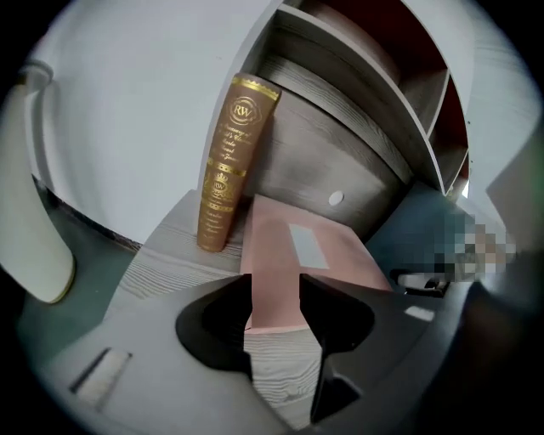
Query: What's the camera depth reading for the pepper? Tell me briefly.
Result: I can't tell, because I don't see any pepper.
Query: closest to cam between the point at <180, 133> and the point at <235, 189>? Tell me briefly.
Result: Closer: the point at <235, 189>
